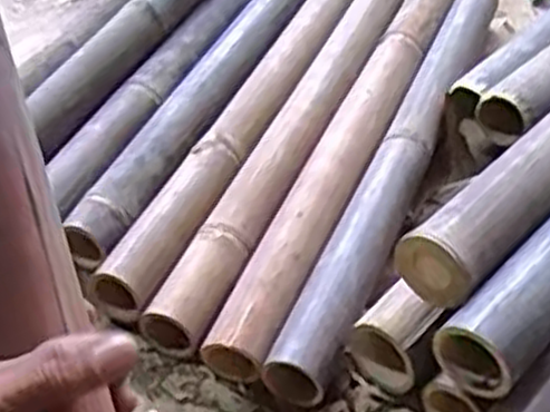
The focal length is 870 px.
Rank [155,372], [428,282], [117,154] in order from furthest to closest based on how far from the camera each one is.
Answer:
[117,154], [155,372], [428,282]

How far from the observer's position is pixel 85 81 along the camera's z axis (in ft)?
2.94

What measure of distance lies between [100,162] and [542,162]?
0.41 metres

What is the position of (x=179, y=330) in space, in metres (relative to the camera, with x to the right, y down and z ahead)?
(-0.079, 0.103, 0.720)

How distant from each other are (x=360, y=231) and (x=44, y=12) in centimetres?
53.9

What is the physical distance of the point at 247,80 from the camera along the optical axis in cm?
94.2

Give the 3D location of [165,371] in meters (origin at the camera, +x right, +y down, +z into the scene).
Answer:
(-0.090, 0.137, 0.722)

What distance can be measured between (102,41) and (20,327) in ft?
1.88

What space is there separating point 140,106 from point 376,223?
0.934ft

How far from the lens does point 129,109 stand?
89.3cm

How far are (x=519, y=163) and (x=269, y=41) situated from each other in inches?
15.66

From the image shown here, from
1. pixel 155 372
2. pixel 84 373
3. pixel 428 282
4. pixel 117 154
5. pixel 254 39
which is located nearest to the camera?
pixel 84 373

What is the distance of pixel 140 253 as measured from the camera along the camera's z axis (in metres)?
0.75

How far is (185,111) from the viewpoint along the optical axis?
2.925ft

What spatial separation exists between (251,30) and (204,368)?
0.44 metres

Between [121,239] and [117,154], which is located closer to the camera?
[121,239]

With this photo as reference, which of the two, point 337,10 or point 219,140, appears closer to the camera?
point 219,140

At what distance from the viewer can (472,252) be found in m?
0.62

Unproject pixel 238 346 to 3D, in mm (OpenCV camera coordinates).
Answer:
(-29, 111, 685)

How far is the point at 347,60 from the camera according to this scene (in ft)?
3.20

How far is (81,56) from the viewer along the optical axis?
36.17 inches

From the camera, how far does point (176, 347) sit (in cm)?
73.7

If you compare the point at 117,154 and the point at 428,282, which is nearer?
the point at 428,282
